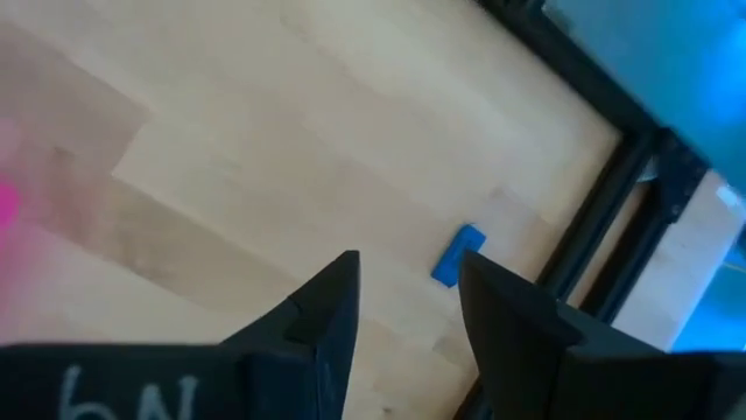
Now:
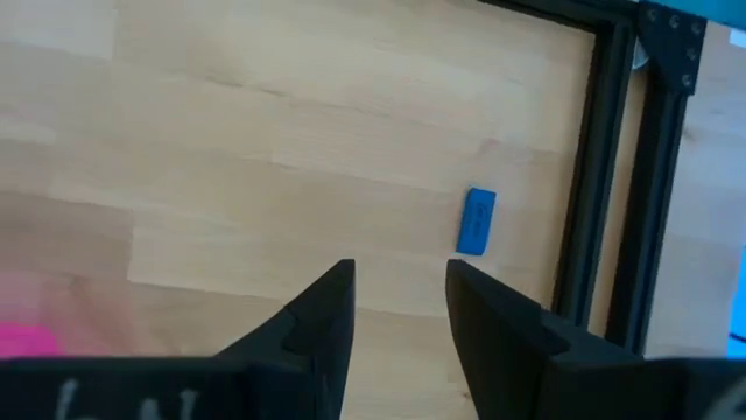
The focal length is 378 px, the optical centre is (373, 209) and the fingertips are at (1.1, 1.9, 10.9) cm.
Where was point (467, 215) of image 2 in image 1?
[453, 246]
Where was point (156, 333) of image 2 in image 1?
[119, 237]
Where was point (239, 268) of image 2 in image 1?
[228, 210]
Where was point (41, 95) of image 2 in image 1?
out of view
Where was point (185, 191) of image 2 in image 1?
[208, 114]
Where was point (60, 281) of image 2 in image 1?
[42, 147]
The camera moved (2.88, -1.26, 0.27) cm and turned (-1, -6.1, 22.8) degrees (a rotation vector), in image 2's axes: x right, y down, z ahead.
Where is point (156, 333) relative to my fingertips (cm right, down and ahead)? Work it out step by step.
Same point in image 1: (119, 237)
Lens distortion: small
Without the rotation = (119, 237) rotated by (1, 6.1, -22.8) degrees = (200, 312)
Shift in x = 200 − 156 = 44 px
Pixels from centre = 200 − 373 = -173 px
Depth = (focal length × move right − pixels from centre × move ahead) / shift = (378 × 2.88 − (-173) × 0.27) / 44 = (1088.64 − (-46.71)) / 44 = 1135.35 / 44 = 25.8 cm
Right of the camera ≈ -14.9 cm
Down from the camera ≈ 8.6 cm
From the fingertips = (right, down, depth) − fingertips = (-14.9, 8.6, 25.8) − (1.1, 1.9, 10.9) = (-16.0, 6.7, 14.9) cm
Would the fingertips close on that exact spot? no
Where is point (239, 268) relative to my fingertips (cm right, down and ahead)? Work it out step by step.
Same point in image 1: (228, 210)
Lens distortion: small
Without the rotation = (228, 210) rotated by (1, 6.1, -22.8) degrees = (282, 250)
Shift in x = 282 − 239 = 43 px
Pixels from centre = 282 − 373 = -91 px
Depth = (focal length × move right − pixels from centre × move ahead) / shift = (378 × 2.88 − (-91) × 0.27) / 43 = (1088.64 − (-24.57)) / 43 = 1113.21 / 43 = 25.9 cm
Right of the camera = (x − centre x) × depth / focal length = (239 − 373) × 25.9 / 378 = -9.2 cm
Down from the camera = (y − centre y) × depth / focal length = (268 − 209) × 25.9 / 378 = 4.0 cm
From the fingertips = (right, down, depth) − fingertips = (-9.2, 4.0, 25.9) − (1.1, 1.9, 10.9) = (-10.3, 2.1, 15.0) cm
Would the fingertips close on that exact spot? no
